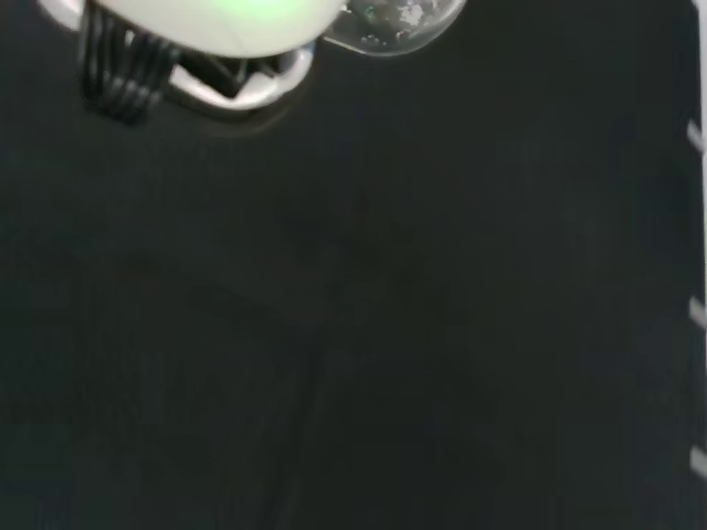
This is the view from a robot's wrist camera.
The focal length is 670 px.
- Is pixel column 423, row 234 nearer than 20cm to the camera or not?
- No.
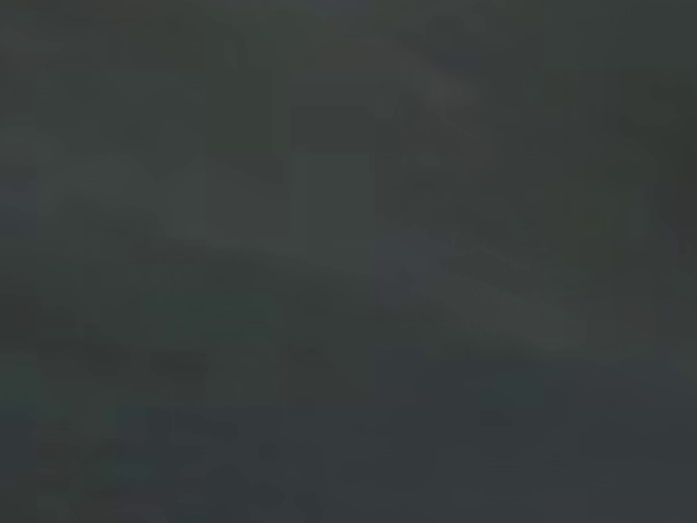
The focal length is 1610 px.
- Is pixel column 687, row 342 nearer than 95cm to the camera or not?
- Yes.
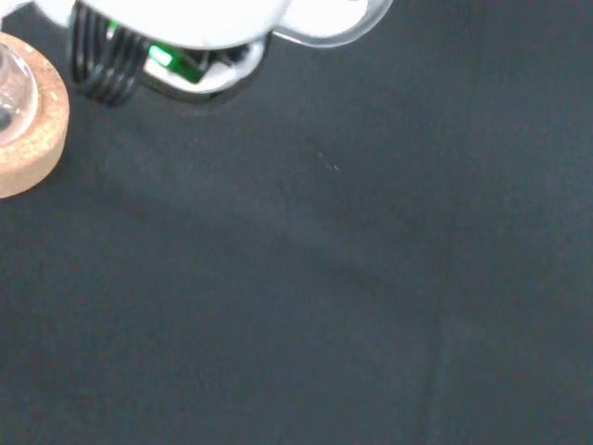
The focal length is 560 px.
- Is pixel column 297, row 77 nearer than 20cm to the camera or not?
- No.
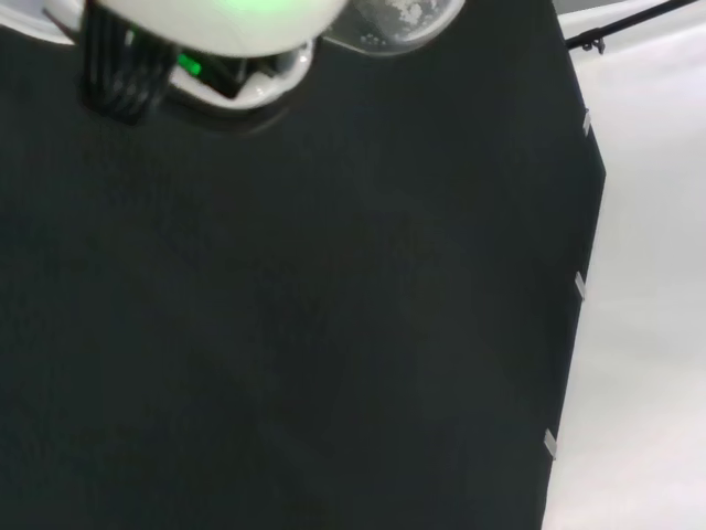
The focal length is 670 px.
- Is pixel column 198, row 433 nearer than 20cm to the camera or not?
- No.
